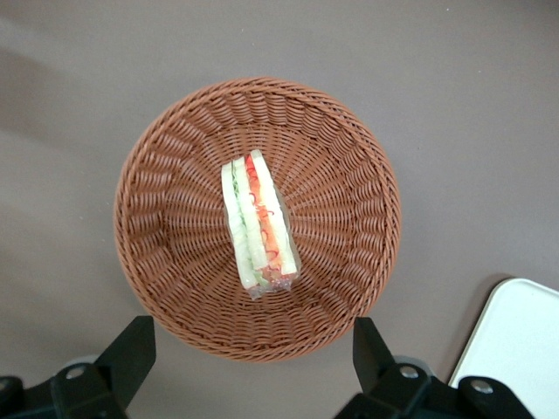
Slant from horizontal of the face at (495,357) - 1 deg
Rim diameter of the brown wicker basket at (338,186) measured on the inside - 272 mm
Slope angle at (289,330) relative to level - 60 deg
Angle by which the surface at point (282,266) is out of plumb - 67 deg
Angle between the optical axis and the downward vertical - 5 deg
